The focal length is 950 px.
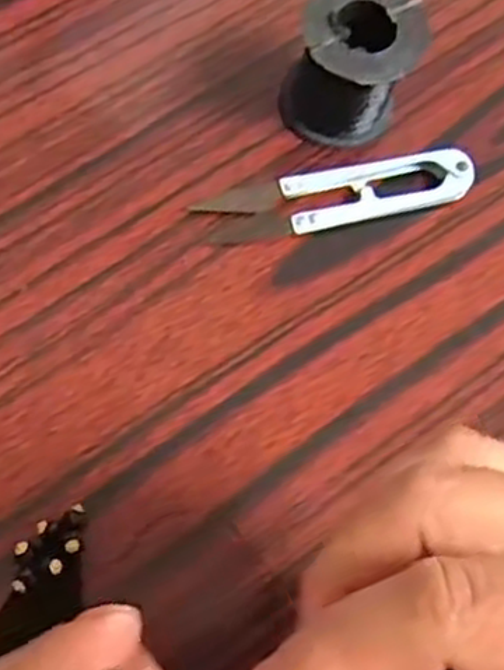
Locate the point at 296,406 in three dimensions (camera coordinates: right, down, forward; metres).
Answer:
(0.015, 0.024, 0.318)

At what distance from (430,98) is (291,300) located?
10.5 centimetres

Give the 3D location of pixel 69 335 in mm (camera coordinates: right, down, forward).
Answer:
(-62, 0, 319)

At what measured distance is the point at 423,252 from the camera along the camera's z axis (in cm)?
34.4

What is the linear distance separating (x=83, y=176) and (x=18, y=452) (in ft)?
0.342

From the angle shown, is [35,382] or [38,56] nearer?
[35,382]

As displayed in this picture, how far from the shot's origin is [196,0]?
376mm

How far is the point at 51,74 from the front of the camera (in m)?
0.356

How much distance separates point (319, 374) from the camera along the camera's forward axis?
325mm

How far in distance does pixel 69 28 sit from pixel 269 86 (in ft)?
0.266

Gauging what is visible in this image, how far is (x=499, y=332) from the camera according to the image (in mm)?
337

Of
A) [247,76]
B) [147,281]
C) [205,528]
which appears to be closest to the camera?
[205,528]

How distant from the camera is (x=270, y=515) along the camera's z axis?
29.7cm

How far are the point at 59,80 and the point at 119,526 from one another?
17.1 cm

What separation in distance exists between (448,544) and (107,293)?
179 mm

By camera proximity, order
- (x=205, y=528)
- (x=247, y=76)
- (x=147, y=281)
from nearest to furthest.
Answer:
(x=205, y=528), (x=147, y=281), (x=247, y=76)

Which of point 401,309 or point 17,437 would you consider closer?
point 17,437

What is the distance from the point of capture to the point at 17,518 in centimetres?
29.1

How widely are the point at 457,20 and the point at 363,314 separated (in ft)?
0.460

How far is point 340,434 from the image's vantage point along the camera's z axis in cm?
31.7

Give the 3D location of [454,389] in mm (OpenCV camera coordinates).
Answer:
(69, 19, 327)

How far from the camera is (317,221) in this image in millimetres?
341
